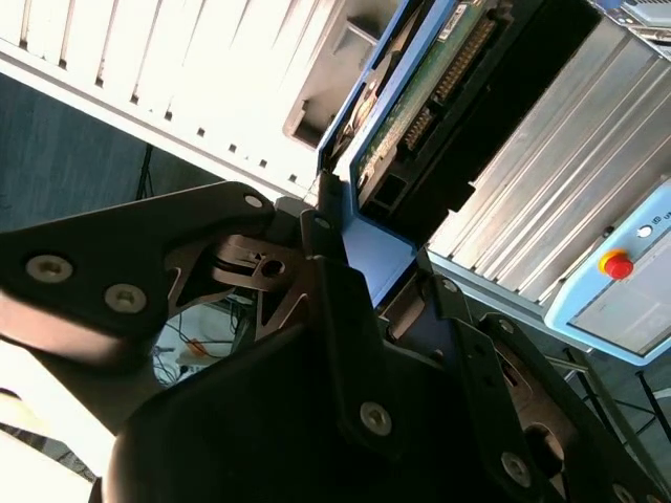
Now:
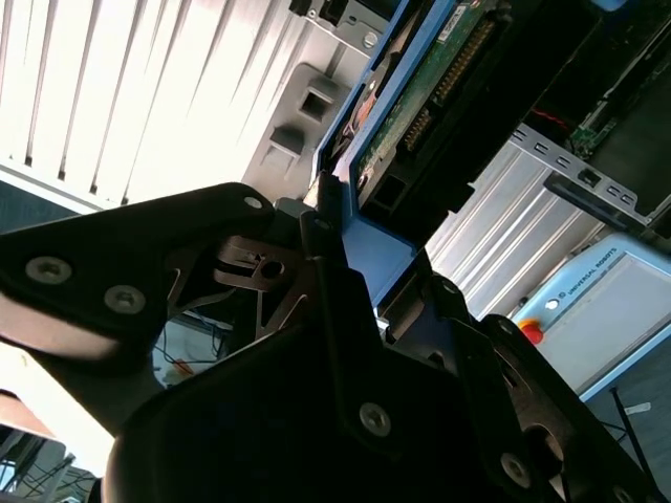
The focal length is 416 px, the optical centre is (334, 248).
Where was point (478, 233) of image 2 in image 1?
[562, 151]
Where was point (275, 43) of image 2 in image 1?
out of view
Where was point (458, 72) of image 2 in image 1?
moved
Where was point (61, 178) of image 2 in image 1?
[98, 85]
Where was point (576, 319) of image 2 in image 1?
[666, 251]
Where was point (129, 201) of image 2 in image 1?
[172, 118]
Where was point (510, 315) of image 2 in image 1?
[586, 254]
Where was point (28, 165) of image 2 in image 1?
[63, 67]
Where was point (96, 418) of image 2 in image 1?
on the gripper
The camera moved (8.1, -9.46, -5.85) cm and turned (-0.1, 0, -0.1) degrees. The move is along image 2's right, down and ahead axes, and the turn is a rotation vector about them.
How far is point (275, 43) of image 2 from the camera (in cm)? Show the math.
Same point in image 1: out of view, so can't triangulate
Depth ≈ 43.4 cm
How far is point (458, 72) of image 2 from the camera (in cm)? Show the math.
Same point in image 1: it moved, so can't triangulate
Depth ≈ 11.4 cm
